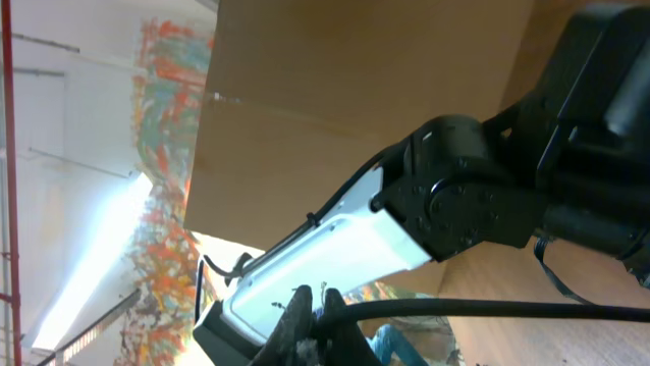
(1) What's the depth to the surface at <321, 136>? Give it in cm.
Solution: About 86.5 centimetres
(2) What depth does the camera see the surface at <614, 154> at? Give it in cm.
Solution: About 16.6 centimetres
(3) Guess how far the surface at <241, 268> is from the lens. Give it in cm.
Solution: About 30.7 centimetres
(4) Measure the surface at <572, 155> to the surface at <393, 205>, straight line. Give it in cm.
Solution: About 9.8 centimetres
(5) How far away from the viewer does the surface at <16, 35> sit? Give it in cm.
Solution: About 206.3 centimetres
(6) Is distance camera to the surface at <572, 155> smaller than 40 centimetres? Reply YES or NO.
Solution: YES
